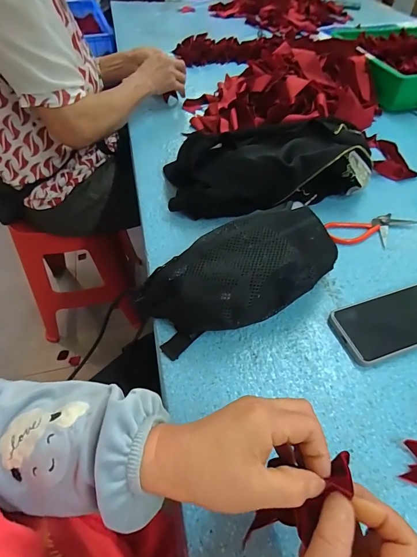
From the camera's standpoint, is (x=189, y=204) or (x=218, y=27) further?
(x=218, y=27)

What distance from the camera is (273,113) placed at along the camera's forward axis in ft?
2.144

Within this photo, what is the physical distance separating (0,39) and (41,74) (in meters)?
0.069

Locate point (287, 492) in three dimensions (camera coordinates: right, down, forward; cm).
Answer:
(5.1, 13.6, 21.3)

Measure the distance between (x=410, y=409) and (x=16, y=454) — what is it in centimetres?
37.4

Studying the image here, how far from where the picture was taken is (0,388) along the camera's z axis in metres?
0.288

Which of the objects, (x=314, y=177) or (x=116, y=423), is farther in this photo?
(x=314, y=177)

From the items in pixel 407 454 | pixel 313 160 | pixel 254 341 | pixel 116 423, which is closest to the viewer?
pixel 116 423

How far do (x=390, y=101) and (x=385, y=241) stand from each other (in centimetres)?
44.9

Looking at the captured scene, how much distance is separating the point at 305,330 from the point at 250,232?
0.142m

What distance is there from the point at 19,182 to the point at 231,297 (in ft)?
2.001

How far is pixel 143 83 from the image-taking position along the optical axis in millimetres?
718

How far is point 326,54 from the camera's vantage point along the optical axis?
2.452 feet

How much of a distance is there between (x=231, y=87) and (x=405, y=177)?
16.44 inches

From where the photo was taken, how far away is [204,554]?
0.283 meters

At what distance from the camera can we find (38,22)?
1.699ft

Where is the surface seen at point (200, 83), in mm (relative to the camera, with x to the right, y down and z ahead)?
(-23, -565, 972)

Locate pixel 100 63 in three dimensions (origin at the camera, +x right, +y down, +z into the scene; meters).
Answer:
(-0.273, -0.543, 0.845)

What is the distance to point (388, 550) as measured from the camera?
206 mm

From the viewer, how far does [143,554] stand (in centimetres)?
40.3

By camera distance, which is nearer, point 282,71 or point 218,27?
point 282,71

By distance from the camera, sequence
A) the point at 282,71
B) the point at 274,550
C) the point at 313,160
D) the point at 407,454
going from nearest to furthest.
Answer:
the point at 274,550 → the point at 407,454 → the point at 313,160 → the point at 282,71

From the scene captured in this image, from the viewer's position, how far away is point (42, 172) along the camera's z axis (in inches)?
28.32
